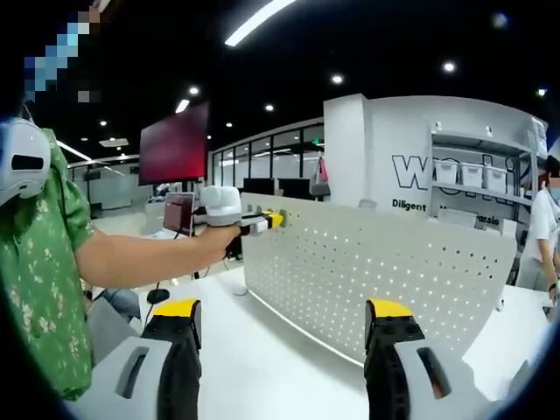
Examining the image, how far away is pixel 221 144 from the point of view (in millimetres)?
5596

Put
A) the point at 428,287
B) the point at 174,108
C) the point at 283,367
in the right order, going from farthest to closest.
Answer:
the point at 174,108 > the point at 283,367 > the point at 428,287

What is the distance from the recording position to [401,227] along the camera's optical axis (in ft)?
0.819

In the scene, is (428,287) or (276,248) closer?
(428,287)

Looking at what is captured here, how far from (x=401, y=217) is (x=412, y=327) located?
230 mm

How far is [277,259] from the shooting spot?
0.500m

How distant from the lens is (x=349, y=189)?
2.549m

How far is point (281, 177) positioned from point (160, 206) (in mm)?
3029

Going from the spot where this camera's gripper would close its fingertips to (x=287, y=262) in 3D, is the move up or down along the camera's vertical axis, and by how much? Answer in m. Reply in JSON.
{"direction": "down", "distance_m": 0.062}

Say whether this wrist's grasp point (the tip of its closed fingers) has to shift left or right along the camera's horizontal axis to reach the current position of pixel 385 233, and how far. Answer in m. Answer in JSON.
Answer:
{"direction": "right", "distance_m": 0.158}

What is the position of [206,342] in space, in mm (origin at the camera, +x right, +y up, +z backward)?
(-206, -342, -387)

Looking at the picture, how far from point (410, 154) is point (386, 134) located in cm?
47.6

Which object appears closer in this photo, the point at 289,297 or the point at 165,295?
the point at 289,297

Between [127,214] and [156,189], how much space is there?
5.983 ft

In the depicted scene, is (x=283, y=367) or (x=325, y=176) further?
(x=325, y=176)

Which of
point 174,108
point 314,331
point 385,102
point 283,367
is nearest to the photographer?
point 283,367

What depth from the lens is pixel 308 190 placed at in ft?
11.369

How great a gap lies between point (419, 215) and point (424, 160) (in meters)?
0.761

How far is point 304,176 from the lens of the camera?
4.109m

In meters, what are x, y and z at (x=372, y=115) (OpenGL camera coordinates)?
(1.379, 1.552, -2.303)

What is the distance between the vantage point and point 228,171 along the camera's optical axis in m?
5.834

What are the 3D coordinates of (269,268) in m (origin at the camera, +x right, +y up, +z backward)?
(-0.038, -0.153, -0.534)

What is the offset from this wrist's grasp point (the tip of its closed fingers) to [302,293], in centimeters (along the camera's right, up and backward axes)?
(3.9, -14.1, -31.4)

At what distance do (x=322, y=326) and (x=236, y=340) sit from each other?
23.4cm

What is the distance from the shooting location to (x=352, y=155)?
7.987ft

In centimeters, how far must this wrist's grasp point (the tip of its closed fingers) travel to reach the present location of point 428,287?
24.7

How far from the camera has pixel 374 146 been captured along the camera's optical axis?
2.385 m
